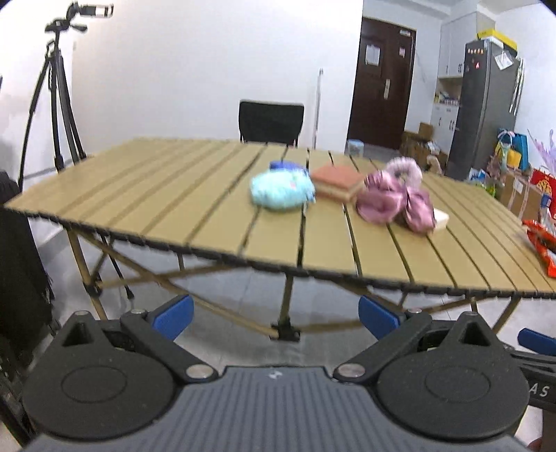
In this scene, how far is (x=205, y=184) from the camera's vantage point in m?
0.41

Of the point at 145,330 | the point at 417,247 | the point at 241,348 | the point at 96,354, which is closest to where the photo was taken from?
the point at 96,354

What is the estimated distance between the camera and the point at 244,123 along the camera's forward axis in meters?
1.35

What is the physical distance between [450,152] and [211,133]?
2.70 meters

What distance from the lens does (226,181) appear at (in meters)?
0.43

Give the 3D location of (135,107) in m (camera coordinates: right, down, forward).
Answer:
(-1.220, -1.079, 1.787)

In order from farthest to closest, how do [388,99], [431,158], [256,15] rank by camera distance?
[388,99], [431,158], [256,15]

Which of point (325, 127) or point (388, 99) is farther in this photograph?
point (388, 99)

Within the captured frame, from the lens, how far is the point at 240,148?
64.9 cm

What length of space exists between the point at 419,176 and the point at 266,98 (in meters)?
1.64

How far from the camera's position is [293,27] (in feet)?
4.57

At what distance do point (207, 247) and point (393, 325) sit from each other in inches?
8.06

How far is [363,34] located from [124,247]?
13.790 ft

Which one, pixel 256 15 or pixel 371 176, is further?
pixel 256 15

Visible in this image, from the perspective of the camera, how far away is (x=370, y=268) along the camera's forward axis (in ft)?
0.82

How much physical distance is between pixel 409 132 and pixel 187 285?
405.4 centimetres

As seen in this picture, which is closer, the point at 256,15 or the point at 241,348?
the point at 241,348

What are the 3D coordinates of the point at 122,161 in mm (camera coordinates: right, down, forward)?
(-372, -173, 524)

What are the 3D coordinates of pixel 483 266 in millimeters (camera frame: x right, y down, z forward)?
(281, 45, 269)

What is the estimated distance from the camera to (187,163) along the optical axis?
20.35 inches

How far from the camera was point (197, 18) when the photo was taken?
1389 mm

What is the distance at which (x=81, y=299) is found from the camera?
0.73 m

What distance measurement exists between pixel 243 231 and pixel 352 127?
13.173 feet
